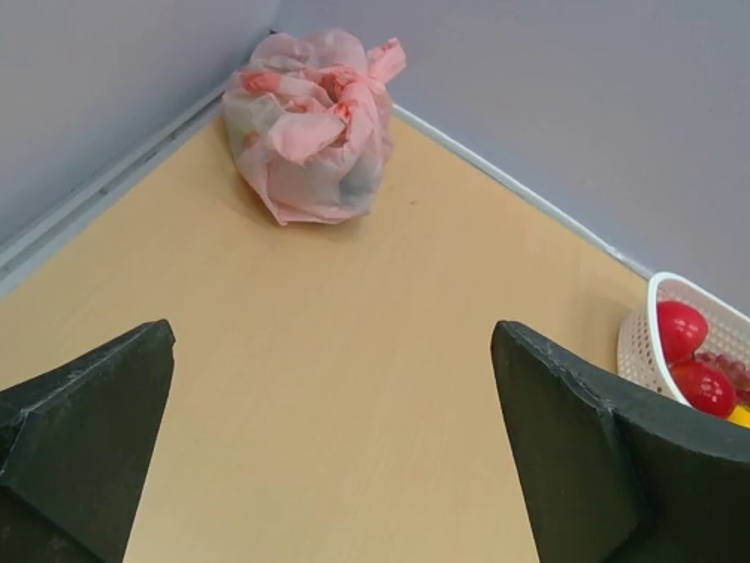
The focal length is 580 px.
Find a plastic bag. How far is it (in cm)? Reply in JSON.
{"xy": [307, 108], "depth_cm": 59.9}
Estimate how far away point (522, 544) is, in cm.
50.3
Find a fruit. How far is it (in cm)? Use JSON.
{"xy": [682, 324], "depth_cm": 68.6}
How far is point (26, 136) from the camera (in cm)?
46.4
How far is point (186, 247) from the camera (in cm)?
54.9
